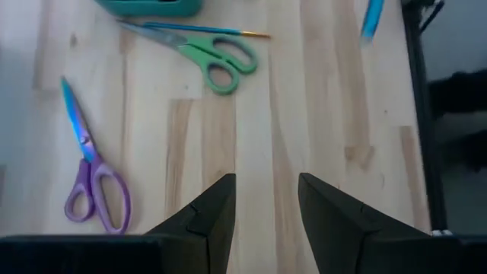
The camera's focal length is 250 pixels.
- Image question: is the purple scissors @ <95, 170> up or down from the green scissors @ <195, 46>?
- Down.
- To get to the green scissors @ <195, 46> in this view, which way must the purple scissors @ <95, 170> slide, left or right?
- Right.
